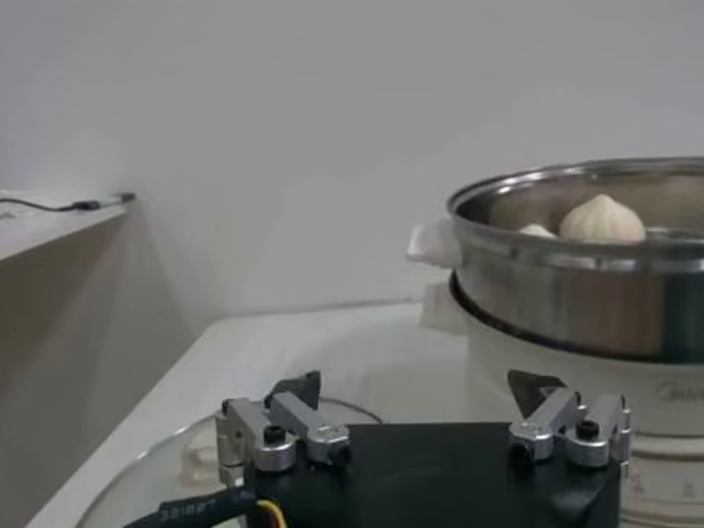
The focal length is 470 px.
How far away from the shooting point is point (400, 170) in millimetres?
696

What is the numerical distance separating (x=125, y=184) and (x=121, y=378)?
0.355m

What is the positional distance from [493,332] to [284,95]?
50.3cm

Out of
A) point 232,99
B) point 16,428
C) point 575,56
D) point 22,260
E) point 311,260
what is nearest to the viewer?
point 575,56

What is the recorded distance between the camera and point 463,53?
24.62 inches

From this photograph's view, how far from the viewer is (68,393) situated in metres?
0.909

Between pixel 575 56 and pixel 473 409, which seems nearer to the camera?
pixel 473 409

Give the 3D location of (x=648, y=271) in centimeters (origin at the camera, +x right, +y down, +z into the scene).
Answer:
(16.0, 0.4, 24.0)

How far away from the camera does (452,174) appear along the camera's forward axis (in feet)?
2.249

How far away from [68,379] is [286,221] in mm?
521

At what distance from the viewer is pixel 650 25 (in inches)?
22.53

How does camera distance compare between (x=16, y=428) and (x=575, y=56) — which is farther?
(x=16, y=428)

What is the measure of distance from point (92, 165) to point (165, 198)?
12.2cm

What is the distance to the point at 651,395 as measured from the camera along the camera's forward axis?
0.266 m

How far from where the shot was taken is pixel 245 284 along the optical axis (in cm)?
79.2

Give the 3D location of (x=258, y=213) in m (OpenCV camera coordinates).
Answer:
(-0.144, -0.079, 0.751)

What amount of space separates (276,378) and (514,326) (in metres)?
0.364

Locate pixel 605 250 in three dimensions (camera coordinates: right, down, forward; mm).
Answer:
(140, -8, 248)

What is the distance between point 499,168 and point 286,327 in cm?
39.9

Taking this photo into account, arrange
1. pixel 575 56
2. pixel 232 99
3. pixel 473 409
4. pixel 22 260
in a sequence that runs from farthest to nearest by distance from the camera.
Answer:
pixel 22 260 > pixel 232 99 > pixel 575 56 > pixel 473 409

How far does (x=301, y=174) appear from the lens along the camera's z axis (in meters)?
0.721

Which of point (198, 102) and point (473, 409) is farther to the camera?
point (198, 102)

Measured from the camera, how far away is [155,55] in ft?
2.290
